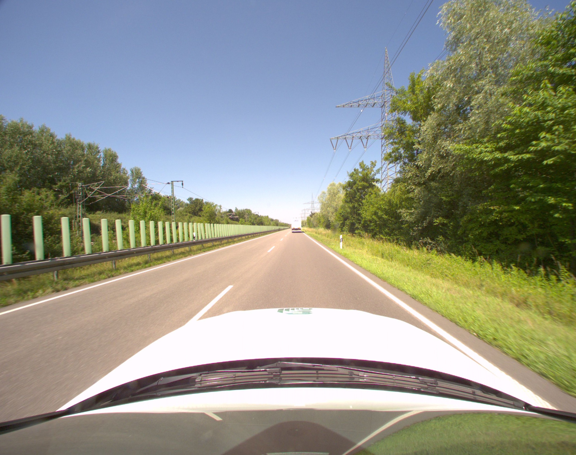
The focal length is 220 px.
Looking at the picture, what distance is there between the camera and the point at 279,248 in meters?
15.8

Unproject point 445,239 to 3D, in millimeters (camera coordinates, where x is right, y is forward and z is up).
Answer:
(7588, 10624, -667)

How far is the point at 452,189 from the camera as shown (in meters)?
9.99

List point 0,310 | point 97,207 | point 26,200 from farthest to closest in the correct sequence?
1. point 97,207
2. point 26,200
3. point 0,310

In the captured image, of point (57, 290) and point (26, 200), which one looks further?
point (26, 200)

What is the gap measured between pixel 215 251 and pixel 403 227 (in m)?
13.4

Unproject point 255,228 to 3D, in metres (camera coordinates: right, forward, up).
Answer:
(-6.50, 38.73, -0.44)

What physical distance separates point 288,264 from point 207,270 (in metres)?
3.13

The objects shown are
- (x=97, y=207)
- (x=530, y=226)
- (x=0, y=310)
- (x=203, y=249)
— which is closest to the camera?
(x=0, y=310)

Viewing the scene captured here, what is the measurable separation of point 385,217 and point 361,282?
1235 cm

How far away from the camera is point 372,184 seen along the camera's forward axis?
29.5m

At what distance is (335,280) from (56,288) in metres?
7.46

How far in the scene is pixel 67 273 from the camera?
21.7 ft

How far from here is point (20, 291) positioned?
5222 mm

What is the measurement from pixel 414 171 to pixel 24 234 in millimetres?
16681

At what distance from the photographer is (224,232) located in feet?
70.0

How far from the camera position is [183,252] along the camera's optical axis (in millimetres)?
12837

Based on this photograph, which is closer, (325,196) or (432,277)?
(432,277)

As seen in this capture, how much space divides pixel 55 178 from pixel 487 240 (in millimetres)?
56067

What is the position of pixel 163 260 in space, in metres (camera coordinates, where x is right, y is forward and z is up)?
(-6.15, 10.30, -1.61)

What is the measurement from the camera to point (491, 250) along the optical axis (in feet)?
31.8

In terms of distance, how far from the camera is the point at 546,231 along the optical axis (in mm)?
6937

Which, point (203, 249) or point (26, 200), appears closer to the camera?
point (26, 200)
